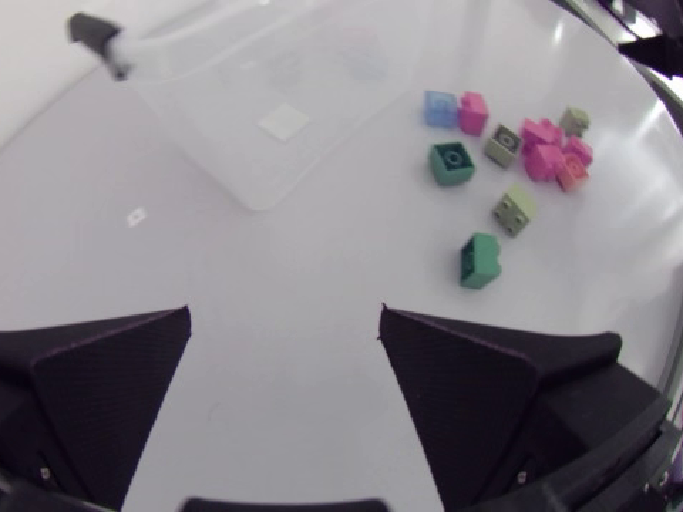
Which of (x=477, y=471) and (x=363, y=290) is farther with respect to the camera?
(x=363, y=290)

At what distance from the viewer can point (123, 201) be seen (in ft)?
0.86

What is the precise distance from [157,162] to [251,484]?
305 mm

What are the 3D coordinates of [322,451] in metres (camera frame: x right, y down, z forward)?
(-0.007, 0.134, 0.193)

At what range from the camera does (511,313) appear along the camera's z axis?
0.756 feet

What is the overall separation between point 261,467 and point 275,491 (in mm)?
22

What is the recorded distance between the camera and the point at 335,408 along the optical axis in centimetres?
20.4

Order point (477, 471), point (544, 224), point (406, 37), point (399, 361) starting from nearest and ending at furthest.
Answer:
point (477, 471) < point (399, 361) < point (406, 37) < point (544, 224)

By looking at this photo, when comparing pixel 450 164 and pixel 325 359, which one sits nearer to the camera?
pixel 325 359

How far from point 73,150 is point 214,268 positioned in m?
0.28

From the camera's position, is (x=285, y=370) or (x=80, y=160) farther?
(x=80, y=160)

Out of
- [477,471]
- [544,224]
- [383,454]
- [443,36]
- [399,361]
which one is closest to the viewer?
[477,471]

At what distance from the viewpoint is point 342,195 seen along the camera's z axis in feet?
0.87

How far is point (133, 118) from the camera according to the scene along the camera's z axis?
0.31 m

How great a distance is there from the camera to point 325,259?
24.4 cm

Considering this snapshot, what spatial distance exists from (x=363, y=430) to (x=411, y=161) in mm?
223

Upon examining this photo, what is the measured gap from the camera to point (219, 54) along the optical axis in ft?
0.32

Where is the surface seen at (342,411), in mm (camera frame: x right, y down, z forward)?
(4, 107, 204)

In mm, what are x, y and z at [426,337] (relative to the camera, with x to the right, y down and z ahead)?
(23, 22, 83)

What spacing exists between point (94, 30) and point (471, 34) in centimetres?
48.4

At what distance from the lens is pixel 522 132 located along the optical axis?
0.27 m

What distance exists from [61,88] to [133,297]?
459 mm

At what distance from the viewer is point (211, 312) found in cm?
22.6
